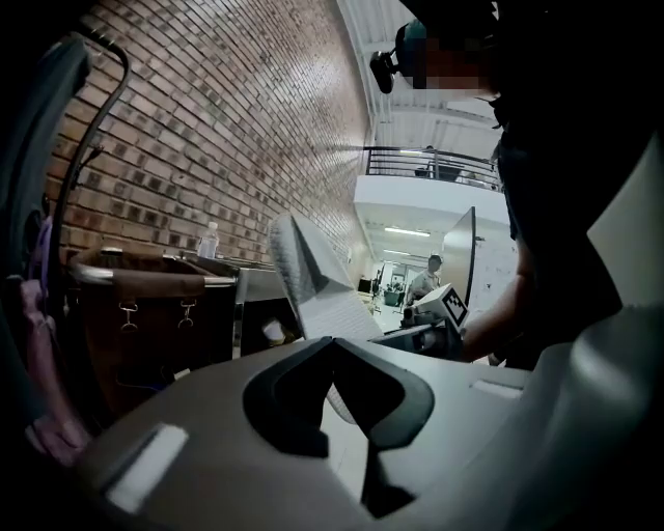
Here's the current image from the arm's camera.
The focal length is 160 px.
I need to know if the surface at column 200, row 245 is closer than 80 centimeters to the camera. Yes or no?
Yes
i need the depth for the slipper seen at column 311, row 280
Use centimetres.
Approx. 20.1 centimeters
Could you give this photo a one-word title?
Workshop
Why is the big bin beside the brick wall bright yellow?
The bin beside the brick wall is actually brown, not bright yellow.
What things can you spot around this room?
I can see a brick wall, a brown fabric bin on a metal frame, a clear bottle, a white textured item by the gripper, a balcony with a railing, and people.
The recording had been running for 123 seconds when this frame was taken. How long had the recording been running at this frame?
123 seconds
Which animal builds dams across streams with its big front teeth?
The beaver
